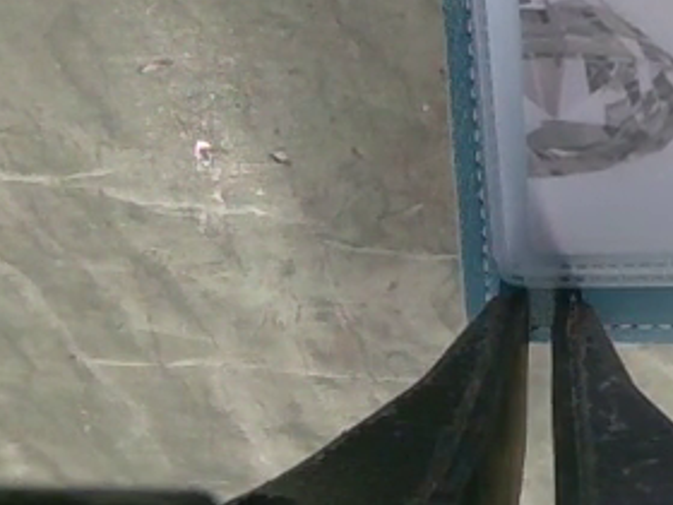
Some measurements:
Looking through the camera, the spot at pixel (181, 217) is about 0.154 m away.
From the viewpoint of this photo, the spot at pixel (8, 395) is 0.179 m away.
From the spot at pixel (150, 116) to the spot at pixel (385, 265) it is 0.038 m.
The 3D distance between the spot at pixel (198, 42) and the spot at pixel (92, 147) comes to 0.023 m.
